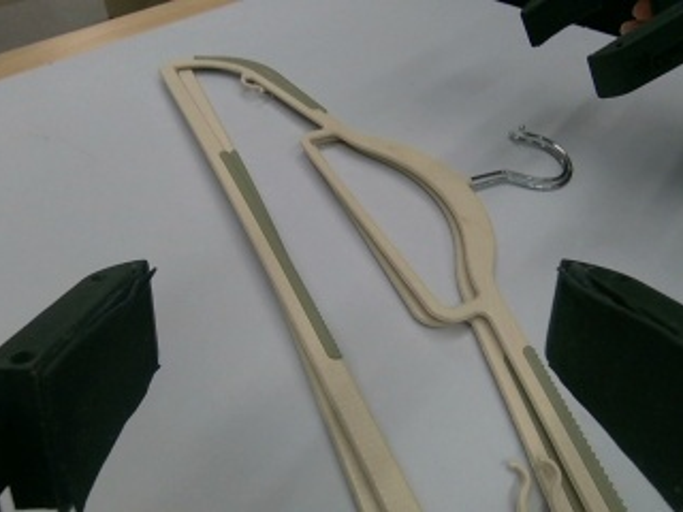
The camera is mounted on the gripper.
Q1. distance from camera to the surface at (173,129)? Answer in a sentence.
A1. The z-distance from the camera to the surface at (173,129) is 30.1 centimeters.

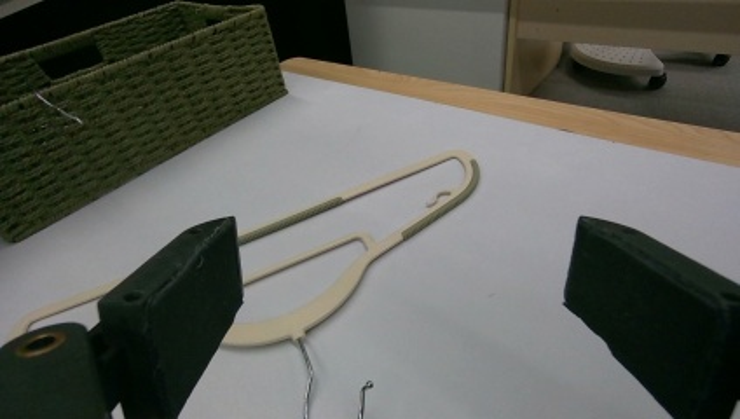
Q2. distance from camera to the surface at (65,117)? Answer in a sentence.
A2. The z-distance from the camera to the surface at (65,117) is 37.9 centimeters.

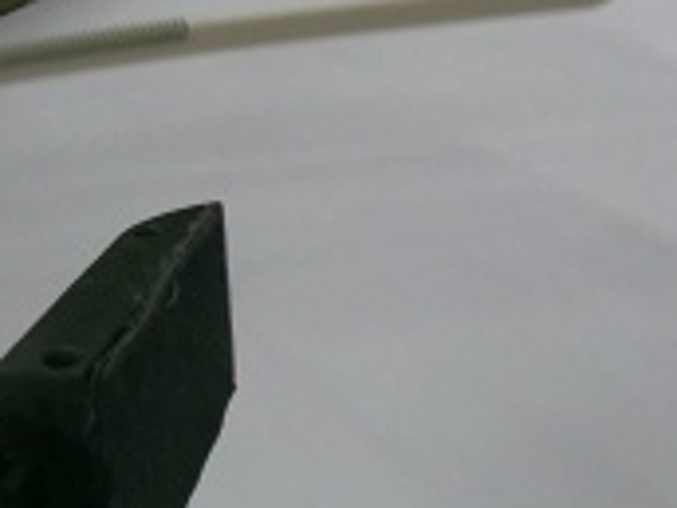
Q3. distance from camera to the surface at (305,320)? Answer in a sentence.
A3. The z-distance from the camera to the surface at (305,320) is 27.2 centimeters.

